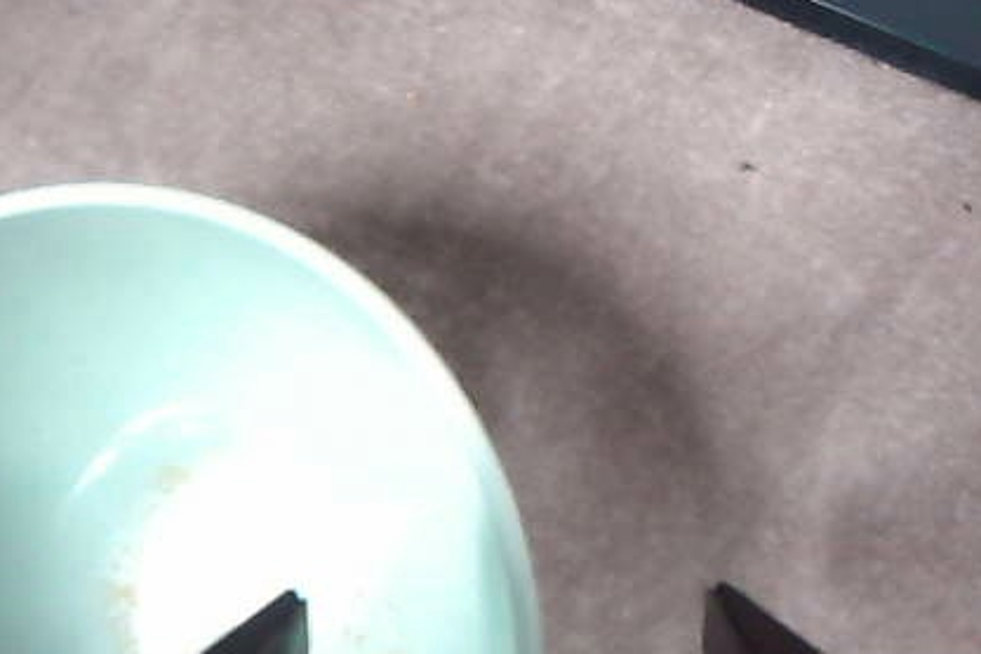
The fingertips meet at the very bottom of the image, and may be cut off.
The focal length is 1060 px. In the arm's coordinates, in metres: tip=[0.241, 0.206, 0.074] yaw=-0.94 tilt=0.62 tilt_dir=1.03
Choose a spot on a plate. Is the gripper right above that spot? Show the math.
Plate: pixel (271, 419)
Going straight down, the gripper lands at: (509, 623)
Gap right in the picture ≈ -0.049 m
Gap up in the picture ≈ 0.030 m
Picture right, in the arm's axes = (cos(yaw), sin(yaw)) = (cos(-0.94), sin(-0.94)) = (0.590, -0.808)
Picture up, in the arm's axes = (-sin(yaw), cos(yaw)) = (0.808, 0.590)
Move = gap right × picture right + gap up × picture up = -0.049 × (0.590, -0.808) + 0.030 × (0.808, 0.590) = (-0.005, 0.057) m
Goal = tip + move = (0.241, 0.206) + (-0.005, 0.057) = (0.236, 0.263) m
Length of the move = √((-0.005)² + 0.057²) = 0.057 m
Lined up (within 0.02 m)? 0.057 ≥ 0.02, so no
